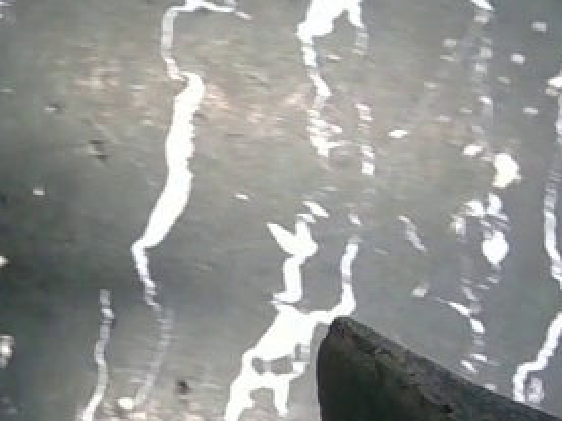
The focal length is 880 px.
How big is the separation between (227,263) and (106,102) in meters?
0.055

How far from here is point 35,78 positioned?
0.753ft

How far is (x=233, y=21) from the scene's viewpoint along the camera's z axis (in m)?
0.243

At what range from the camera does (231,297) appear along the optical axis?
248mm

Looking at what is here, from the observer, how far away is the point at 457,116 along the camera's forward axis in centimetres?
26.1

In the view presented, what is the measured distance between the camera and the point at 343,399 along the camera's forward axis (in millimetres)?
144

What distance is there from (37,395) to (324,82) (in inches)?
4.60

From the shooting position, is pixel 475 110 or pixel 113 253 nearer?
pixel 113 253

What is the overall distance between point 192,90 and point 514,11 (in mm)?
91

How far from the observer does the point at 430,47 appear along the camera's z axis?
0.258 metres

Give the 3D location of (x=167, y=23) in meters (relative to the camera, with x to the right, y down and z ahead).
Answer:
(-0.031, -0.050, 0.238)

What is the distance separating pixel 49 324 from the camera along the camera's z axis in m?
0.235

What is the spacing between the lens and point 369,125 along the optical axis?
0.835ft

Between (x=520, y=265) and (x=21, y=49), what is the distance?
151 millimetres

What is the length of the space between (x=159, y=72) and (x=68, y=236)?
51 millimetres

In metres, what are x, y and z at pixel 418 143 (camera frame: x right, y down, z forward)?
(0.036, -0.018, 0.258)

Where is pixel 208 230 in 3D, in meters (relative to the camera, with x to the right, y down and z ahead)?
(-0.020, 0.006, 0.245)

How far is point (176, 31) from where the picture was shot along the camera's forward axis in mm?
239
